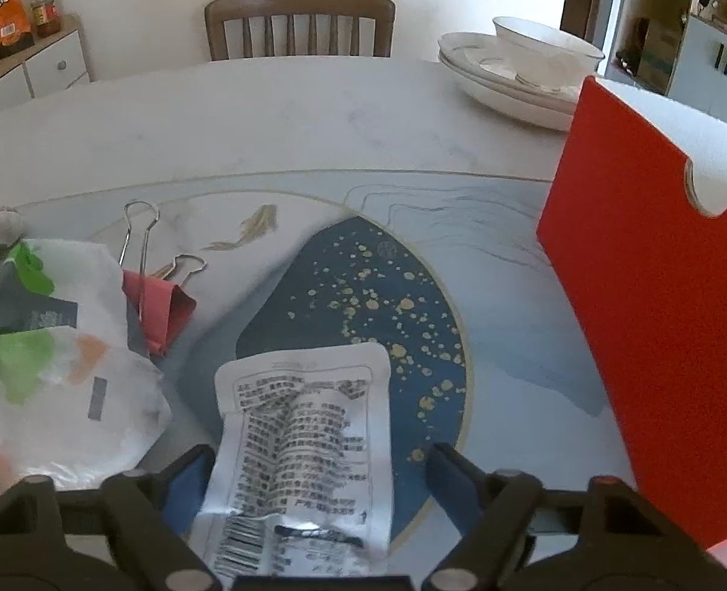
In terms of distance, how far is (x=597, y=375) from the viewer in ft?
0.647

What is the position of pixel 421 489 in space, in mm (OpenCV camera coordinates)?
(23, 71, 155)

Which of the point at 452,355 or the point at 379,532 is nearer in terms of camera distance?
the point at 379,532

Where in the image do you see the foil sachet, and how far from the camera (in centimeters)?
(306,455), 15.3 centimeters

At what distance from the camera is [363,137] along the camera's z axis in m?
0.344

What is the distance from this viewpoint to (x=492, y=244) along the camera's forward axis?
26.0cm

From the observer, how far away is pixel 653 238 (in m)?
0.160

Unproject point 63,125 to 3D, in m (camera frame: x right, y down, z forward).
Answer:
(-0.317, -0.197, 0.384)

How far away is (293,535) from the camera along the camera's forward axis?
0.432 feet

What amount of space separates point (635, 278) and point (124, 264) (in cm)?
26.3

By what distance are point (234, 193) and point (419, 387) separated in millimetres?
179

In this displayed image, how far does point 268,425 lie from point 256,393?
0.017 m

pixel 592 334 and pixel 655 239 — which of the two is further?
pixel 592 334

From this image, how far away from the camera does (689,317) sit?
5.41 inches

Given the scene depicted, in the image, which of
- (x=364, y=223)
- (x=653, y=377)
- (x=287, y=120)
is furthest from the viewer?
(x=287, y=120)

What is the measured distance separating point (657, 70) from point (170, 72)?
8.572 ft

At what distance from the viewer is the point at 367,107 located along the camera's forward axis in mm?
389

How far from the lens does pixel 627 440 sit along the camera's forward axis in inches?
6.69
